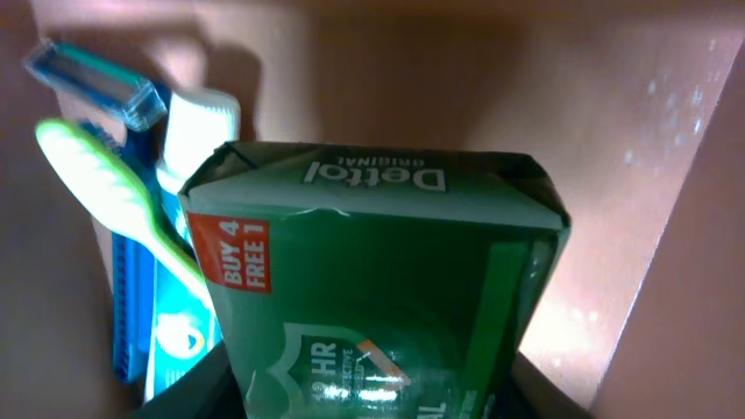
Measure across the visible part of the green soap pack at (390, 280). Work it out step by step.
Actual size ≈ 4.7 cm
Edges: (208, 280), (546, 280)
Size in pixels = 546 - 208 = 338 px
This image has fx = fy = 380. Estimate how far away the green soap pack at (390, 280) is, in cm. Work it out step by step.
Depth = focal length * actual size / size in pixels = 380 * 4.7 / 338 = 5.3 cm
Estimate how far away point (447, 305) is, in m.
0.053
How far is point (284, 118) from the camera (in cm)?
10.8
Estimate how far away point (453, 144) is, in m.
0.110
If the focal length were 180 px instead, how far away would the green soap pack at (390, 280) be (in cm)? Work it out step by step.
Depth = focal length * actual size / size in pixels = 180 * 4.7 / 338 = 2.5 cm
